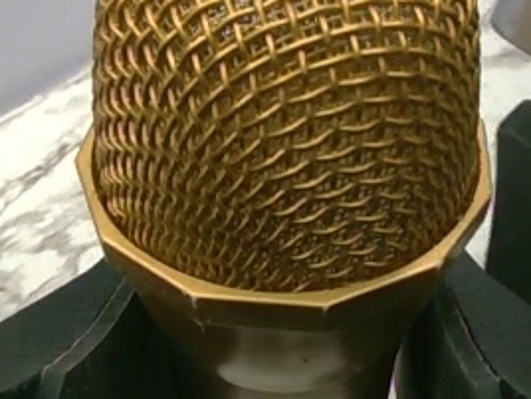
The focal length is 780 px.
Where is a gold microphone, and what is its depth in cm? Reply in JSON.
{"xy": [282, 157], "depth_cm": 7.7}
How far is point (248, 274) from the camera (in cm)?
8.2
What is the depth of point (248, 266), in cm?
8.2
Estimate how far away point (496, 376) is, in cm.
7.1
